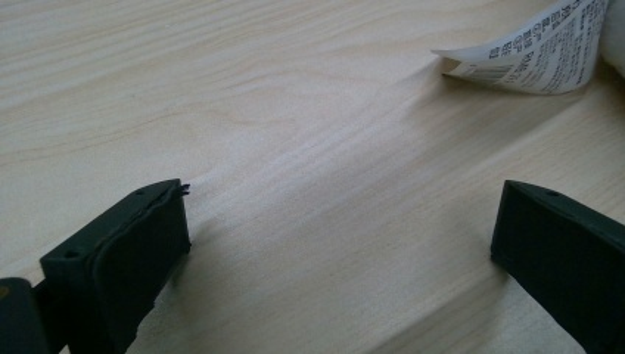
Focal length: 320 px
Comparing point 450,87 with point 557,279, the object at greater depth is point 450,87.
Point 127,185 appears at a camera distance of 4.2 inches.
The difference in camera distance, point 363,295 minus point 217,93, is -1.3 inches.
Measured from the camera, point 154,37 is 5.4 inches away.
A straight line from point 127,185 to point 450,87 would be 4.9 inches long.
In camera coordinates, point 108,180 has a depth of 4.3 inches.
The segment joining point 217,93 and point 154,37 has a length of 1.8 inches.
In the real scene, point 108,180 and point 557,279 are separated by 5.1 inches, point to point.
